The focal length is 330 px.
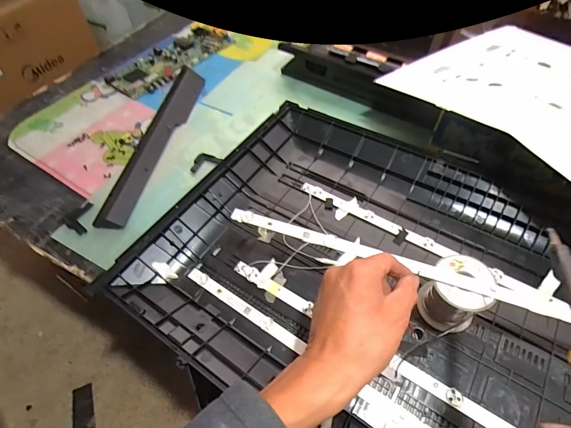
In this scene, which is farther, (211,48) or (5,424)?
(211,48)

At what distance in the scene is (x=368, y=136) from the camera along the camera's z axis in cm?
53.4

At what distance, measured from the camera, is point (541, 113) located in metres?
0.447

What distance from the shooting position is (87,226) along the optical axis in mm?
484

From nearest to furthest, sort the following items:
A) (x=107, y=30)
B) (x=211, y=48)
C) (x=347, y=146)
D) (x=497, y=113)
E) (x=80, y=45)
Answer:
(x=497, y=113) → (x=347, y=146) → (x=211, y=48) → (x=80, y=45) → (x=107, y=30)

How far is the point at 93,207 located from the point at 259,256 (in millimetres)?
269

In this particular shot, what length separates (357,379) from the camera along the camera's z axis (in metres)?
0.246

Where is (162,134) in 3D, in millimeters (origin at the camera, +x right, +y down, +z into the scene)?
(-216, -140, 584)

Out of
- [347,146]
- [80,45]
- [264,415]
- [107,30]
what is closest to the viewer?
[264,415]

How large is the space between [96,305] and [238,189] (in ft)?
1.492

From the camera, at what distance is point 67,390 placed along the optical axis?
621mm

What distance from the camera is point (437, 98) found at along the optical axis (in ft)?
1.550

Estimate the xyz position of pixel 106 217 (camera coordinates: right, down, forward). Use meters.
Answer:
(-0.255, 0.006, 0.475)

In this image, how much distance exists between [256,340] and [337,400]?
16.1 cm

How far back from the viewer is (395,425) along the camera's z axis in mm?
328

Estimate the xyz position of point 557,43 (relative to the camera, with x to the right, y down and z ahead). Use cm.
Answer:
(50.6, -31.7, 62.1)

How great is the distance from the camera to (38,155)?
57.3 centimetres

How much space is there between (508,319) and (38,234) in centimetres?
62.8

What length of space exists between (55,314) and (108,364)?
173mm

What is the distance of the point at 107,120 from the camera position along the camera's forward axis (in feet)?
2.041

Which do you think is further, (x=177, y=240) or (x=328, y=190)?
(x=328, y=190)

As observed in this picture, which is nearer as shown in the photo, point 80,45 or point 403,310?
point 403,310

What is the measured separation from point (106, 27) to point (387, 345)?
135.1cm
